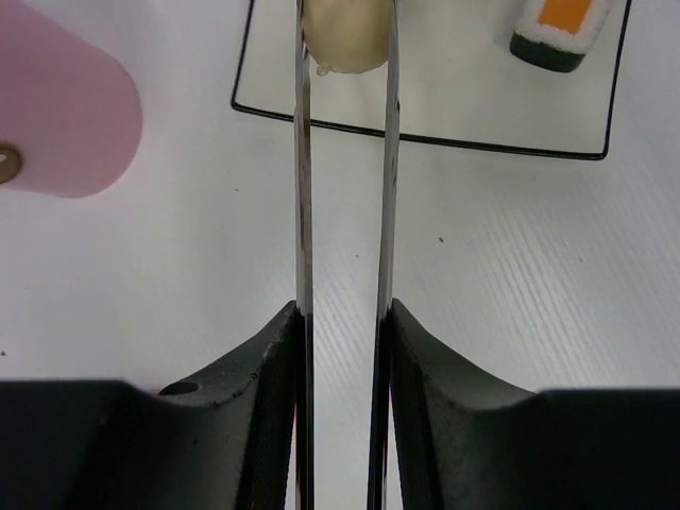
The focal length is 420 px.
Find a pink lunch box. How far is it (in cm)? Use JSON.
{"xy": [64, 117], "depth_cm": 21.8}
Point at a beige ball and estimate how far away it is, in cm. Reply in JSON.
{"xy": [345, 37], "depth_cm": 14.5}
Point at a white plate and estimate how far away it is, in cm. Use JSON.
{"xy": [425, 139], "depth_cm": 24.8}
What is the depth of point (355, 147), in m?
0.26
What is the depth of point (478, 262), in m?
0.25
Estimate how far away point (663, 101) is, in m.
0.24
